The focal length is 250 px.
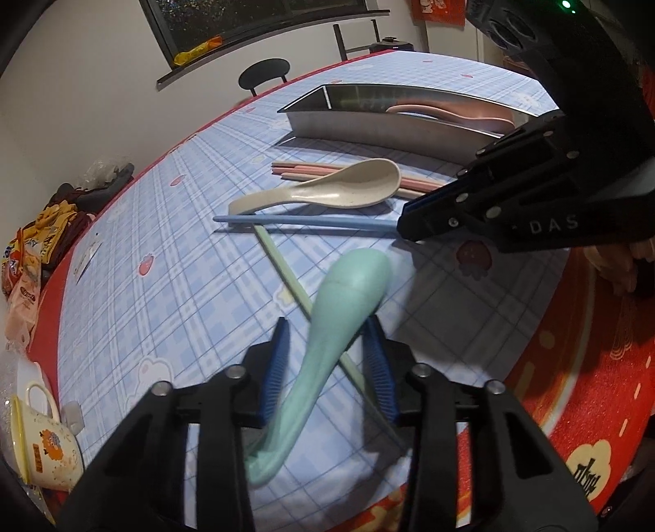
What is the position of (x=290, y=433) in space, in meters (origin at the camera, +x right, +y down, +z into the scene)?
(-0.018, 0.082, 0.101)

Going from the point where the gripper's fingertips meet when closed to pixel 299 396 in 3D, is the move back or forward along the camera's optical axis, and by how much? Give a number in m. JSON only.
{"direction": "back", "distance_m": 0.021}

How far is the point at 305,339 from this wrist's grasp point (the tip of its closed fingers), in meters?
0.015

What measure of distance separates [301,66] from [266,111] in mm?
1096

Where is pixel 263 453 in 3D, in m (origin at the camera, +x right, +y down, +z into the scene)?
(-0.031, 0.092, 0.093)

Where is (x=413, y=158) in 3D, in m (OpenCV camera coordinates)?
(0.078, -0.095, 0.205)

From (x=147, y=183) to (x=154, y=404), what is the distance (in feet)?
1.461

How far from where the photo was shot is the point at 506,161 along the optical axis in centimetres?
11.0

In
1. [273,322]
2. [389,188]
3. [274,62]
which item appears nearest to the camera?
[273,322]

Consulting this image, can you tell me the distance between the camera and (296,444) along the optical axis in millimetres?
101

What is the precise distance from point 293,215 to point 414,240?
0.315 ft

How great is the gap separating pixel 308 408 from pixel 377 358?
0.045m

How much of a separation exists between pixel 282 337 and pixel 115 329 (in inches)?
7.89

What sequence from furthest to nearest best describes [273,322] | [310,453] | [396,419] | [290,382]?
[273,322] > [290,382] > [310,453] > [396,419]

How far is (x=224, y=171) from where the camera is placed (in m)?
0.278

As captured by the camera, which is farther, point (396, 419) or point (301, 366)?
point (301, 366)

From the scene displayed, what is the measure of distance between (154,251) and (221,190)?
100 mm

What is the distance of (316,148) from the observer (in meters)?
0.251

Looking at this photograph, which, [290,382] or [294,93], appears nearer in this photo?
[290,382]

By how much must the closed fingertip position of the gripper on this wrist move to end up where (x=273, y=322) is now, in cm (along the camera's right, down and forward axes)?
(-3.2, 0.1, 1.5)

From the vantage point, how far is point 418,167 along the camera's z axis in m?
0.196

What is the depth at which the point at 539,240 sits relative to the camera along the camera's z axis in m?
0.069

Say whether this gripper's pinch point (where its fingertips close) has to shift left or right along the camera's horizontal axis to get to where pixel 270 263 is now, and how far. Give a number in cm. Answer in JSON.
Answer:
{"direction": "left", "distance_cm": 3.9}

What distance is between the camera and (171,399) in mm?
59

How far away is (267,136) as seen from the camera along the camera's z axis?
308 millimetres

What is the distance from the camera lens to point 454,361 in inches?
4.24
